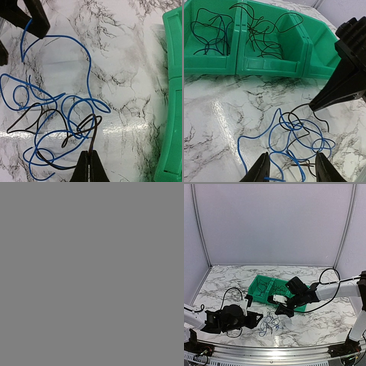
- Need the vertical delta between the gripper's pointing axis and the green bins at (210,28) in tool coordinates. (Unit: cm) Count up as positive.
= 11.4
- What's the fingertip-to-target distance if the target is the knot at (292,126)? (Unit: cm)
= 12.4
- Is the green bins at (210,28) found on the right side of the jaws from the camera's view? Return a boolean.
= false
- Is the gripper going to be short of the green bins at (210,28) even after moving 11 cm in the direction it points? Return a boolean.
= true
